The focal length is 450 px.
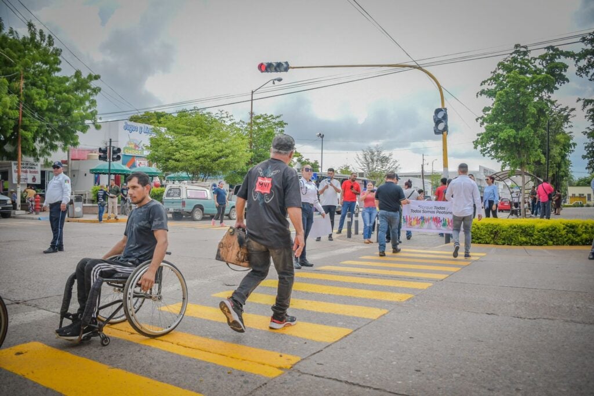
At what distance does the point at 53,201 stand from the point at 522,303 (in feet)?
31.5

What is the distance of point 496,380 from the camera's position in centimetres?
324

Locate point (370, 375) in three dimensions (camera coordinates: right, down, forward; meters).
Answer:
(0.55, 1.33, 3.33)

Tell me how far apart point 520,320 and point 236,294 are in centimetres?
306

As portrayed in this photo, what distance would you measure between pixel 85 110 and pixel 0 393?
1470 inches

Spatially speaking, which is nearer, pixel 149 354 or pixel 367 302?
pixel 149 354

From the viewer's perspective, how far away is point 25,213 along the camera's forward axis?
28172 mm

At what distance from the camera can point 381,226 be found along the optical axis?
34.0 ft

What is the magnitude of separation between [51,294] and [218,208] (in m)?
15.1

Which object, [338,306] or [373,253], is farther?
[373,253]

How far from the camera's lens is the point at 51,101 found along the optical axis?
33.8 m

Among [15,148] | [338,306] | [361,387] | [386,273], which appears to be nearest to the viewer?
[361,387]

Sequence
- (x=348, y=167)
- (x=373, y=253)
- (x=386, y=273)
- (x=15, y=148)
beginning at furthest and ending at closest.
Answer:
(x=348, y=167) → (x=15, y=148) → (x=373, y=253) → (x=386, y=273)

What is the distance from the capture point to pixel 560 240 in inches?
473

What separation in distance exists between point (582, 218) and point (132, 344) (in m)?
28.6

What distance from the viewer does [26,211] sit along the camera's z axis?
30.5 meters

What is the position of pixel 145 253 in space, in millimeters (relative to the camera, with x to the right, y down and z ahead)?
(-1451, 532, 4277)

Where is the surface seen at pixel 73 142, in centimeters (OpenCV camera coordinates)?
(-1809, -448, 3603)

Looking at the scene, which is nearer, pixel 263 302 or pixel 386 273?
pixel 263 302

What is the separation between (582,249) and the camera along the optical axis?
11188 millimetres

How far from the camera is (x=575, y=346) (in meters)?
3.98

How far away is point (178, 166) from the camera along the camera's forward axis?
106 feet

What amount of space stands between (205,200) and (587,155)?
91.5 ft
